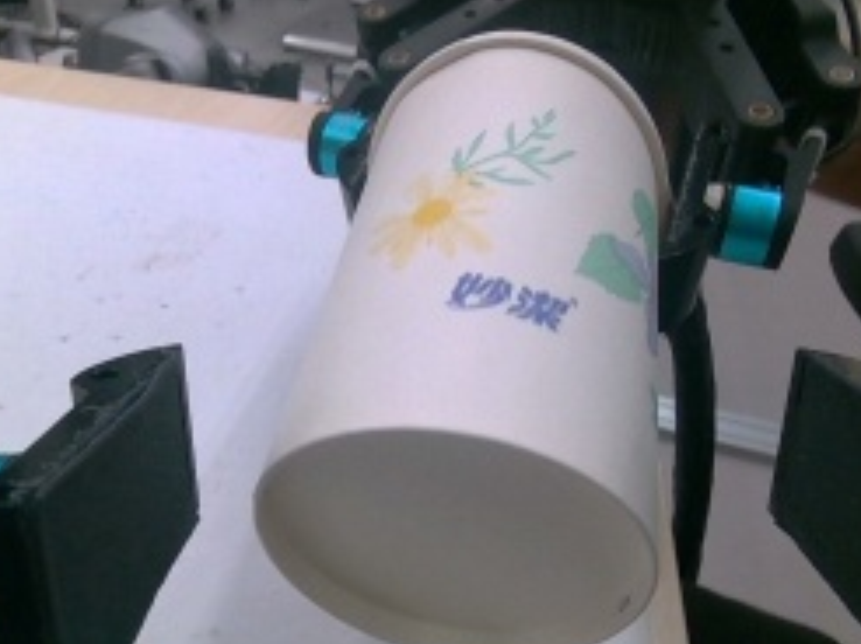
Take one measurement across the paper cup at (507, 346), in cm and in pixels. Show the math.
True size ~ 5.2 cm
Edge pixels: (313, 341), (653, 350)
Size in the image = sqrt((653 - 313)**2 + (350 - 341)**2) = 340 px
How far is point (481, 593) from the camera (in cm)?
11.5
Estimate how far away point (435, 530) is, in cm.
10.7
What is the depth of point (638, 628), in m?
0.223
